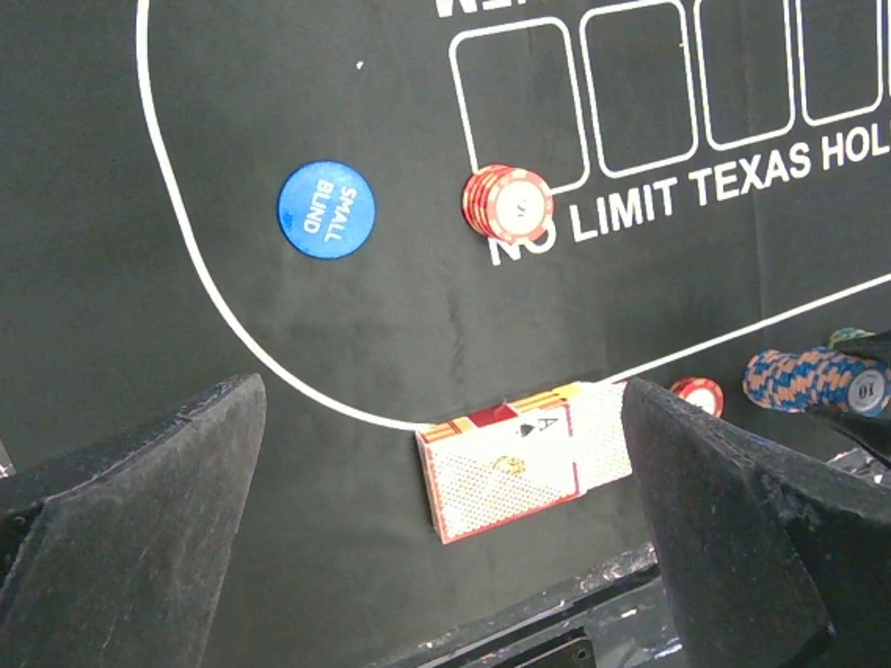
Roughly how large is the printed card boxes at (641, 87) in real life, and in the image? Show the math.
Real span: about 9.5 cm
Opposite edges: (629, 4), (653, 168)
Span in pixels = sqrt((653 - 629)^2 + (168 - 4)^2) = 166 px
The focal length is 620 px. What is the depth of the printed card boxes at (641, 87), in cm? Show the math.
Distance = focal length * real span / span in pixels = 620 * 9.5 / 166 = 35.5 cm
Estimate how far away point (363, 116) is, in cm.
31.3
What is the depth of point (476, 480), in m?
0.353
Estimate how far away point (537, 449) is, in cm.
36.3
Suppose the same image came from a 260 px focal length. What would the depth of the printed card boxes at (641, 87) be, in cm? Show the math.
Distance = focal length * real span / span in pixels = 260 * 9.5 / 166 = 14.9 cm
